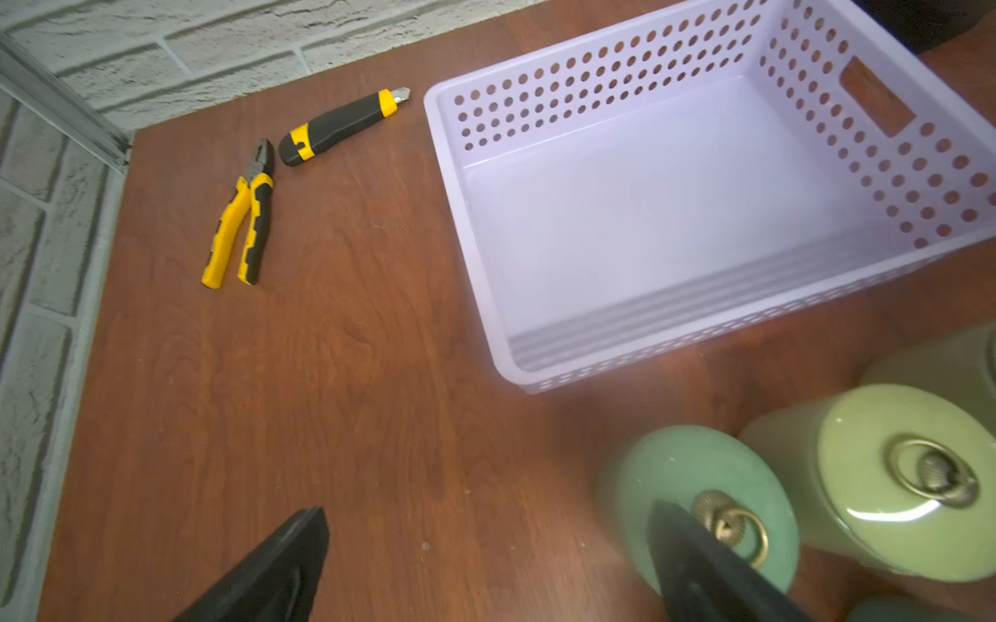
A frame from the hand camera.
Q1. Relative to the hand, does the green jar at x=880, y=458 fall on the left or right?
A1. Right.

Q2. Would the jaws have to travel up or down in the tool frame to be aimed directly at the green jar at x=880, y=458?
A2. Down.

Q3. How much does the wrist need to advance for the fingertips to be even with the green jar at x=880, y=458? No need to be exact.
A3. 5cm.

